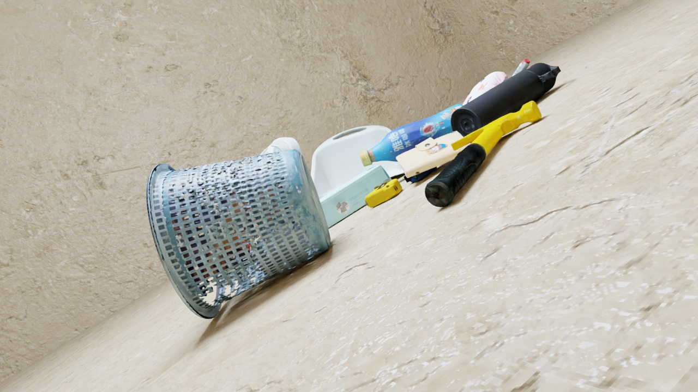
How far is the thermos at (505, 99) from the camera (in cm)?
90.3
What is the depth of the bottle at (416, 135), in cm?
96.0
